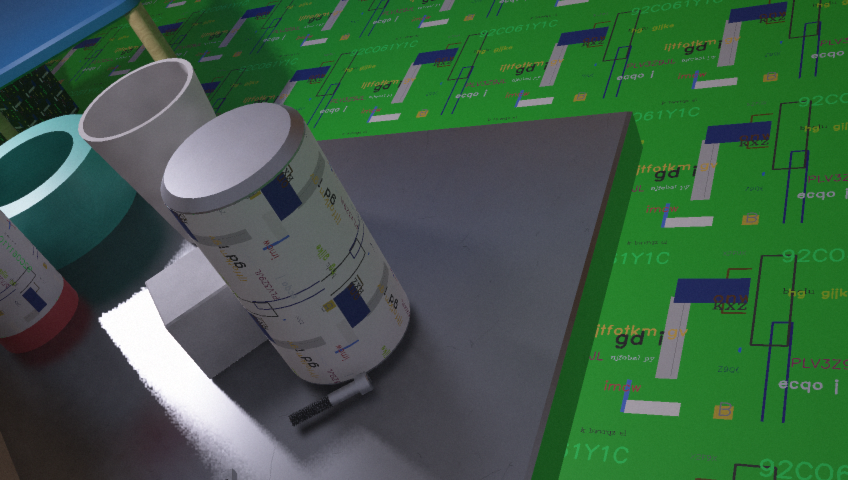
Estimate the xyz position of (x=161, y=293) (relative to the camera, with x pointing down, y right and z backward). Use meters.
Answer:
(0.027, -0.131, -0.464)

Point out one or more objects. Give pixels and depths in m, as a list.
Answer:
- block [203,313]: 0.450 m

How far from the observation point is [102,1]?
1629 millimetres

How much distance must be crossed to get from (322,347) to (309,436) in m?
0.042

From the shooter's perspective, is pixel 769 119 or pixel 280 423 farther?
pixel 769 119

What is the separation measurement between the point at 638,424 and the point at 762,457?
15.4 cm

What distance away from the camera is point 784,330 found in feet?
3.886

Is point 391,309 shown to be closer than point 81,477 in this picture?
Yes

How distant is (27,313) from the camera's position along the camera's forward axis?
536 mm

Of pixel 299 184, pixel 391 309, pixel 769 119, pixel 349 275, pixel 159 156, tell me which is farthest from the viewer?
pixel 769 119

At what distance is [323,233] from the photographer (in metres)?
0.383

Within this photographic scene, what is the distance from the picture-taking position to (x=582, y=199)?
46.2 cm

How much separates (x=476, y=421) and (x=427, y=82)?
1590 millimetres

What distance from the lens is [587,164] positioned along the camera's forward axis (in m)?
0.479

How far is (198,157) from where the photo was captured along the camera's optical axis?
0.383 metres

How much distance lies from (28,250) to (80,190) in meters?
0.066

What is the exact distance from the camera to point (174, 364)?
491mm

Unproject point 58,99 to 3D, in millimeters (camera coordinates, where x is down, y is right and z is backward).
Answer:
(-367, -955, -2431)
